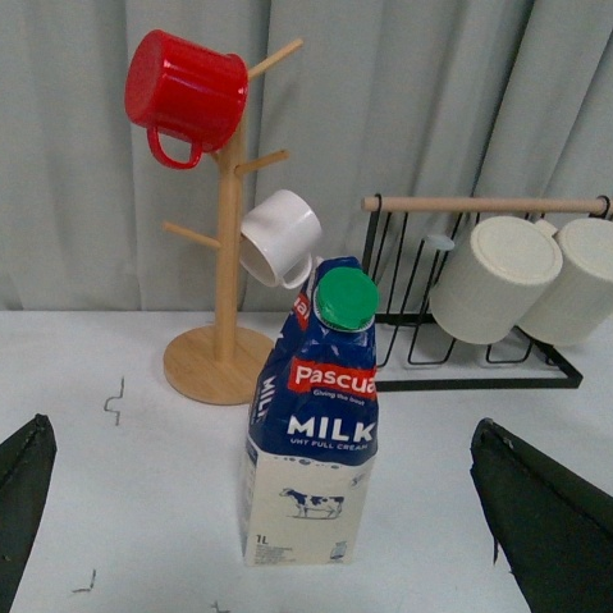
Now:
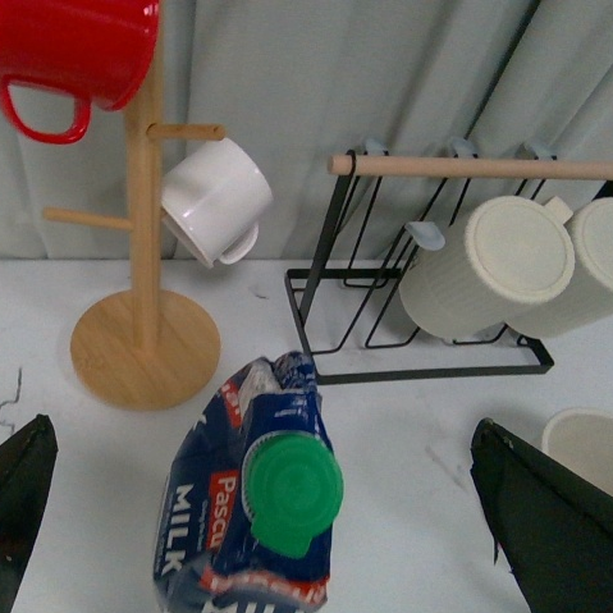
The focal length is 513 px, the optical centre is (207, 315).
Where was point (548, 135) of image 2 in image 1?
[535, 191]
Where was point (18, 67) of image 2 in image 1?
[165, 116]
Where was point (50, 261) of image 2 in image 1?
[143, 312]
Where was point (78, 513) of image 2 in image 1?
[173, 470]
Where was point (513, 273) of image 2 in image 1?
[512, 264]
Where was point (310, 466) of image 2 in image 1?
[354, 279]
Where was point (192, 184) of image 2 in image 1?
[263, 219]
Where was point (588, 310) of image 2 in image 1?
[586, 303]
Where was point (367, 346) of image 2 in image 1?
[409, 362]
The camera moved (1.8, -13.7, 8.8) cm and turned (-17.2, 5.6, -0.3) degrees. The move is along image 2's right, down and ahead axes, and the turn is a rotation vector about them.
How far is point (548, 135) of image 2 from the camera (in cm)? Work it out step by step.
In image 1: (535, 191)
Lens distortion: small
Without the rotation = (535, 191) rotated by (17.2, -5.6, 0.3) degrees = (504, 25)
Parallax in y = 25 - 135 = -110 px
Pixels from centre = 25 - 315 = -290 px
Depth = (focal length · move down - pixels from centre · move ahead) / parallax = (513 · (-13.7) - (-290) · 8.8) / (-110) = (-7028.1 - (-2552)) / (-110) = -4476.1 / (-110) = 40.7 cm
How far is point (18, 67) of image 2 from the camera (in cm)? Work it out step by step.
In image 1: (165, 116)
Lens distortion: small
Without the rotation = (165, 116) rotated by (17.2, -5.6, 0.3) degrees = (102, -97)
Parallax in y = -97 - 67 = -164 px
Pixels from centre = -97 - 315 = -412 px
Depth = (focal length · move down - pixels from centre · move ahead) / parallax = (513 · (-13.7) - (-412) · 8.8) / (-164) = (-7028.1 - (-3625.6)) / (-164) = -3402.5 / (-164) = 20.7 cm
